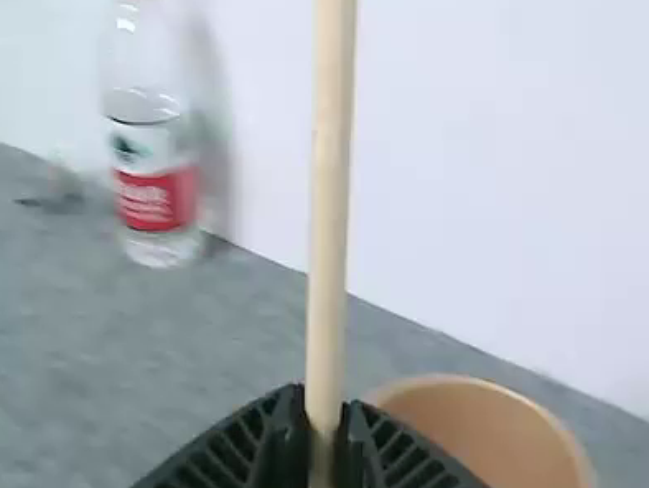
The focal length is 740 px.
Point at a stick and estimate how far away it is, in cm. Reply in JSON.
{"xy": [328, 295], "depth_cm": 12.4}
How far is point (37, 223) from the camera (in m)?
0.682
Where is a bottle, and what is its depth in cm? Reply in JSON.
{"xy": [154, 140], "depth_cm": 57.1}
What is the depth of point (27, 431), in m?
0.480
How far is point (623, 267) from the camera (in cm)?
48.9
